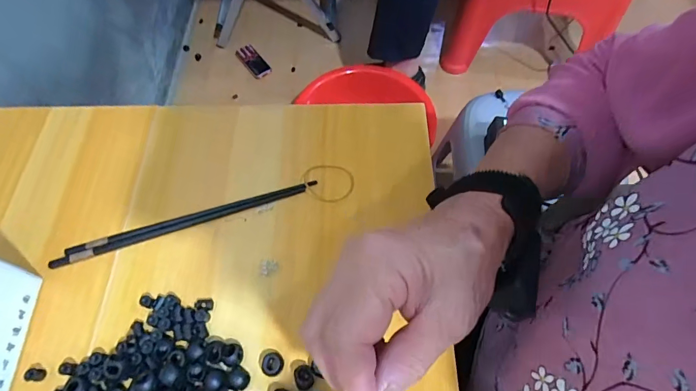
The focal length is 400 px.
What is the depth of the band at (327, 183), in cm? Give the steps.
Edge pixels: (302, 181), (355, 181)
Actual span across the line of sight ~ 5.3 cm
Span in pixels = 355 - 302 = 53 px
Depth = focal length * actual span / span in pixels = 400 * 5.3 / 53 = 40.0 cm
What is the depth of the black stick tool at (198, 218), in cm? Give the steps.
Edge pixels: (49, 262), (318, 183)
Actual span across the line of sight ~ 26.8 cm
Span in pixels = sqrt((318 - 49)**2 + (262 - 183)**2) = 280 px
Depth = focal length * actual span / span in pixels = 400 * 26.8 / 280 = 38.3 cm
